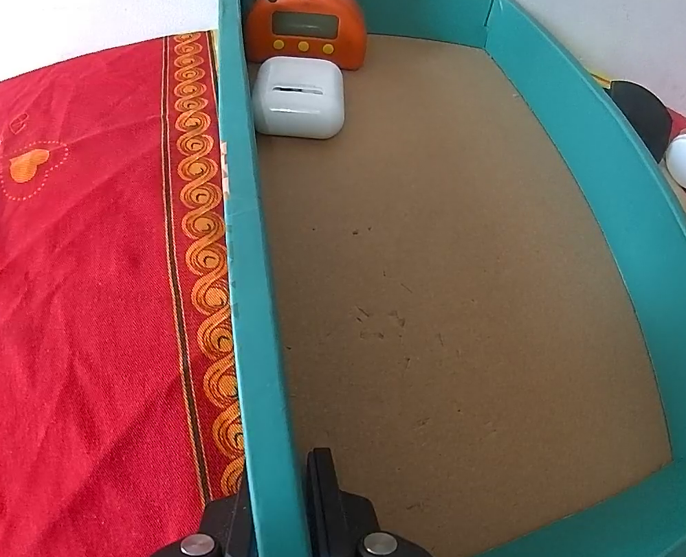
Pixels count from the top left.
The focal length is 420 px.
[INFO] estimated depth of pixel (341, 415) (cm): 14.9
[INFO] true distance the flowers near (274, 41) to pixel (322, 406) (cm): not in the image
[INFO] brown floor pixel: (517, 328)
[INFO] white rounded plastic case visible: yes
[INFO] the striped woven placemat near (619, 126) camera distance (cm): no striped woven placemat in view
